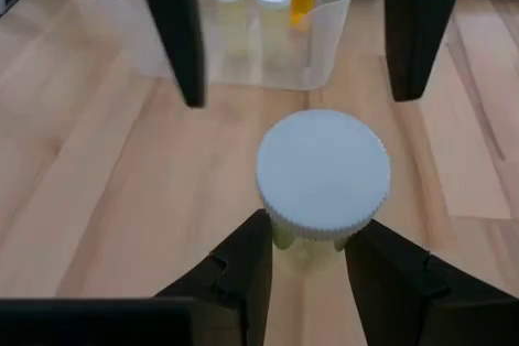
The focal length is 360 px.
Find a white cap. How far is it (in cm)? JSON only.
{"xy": [323, 166], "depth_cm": 6.9}
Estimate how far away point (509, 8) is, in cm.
40.3
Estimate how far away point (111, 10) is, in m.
0.273
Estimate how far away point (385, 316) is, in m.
0.076
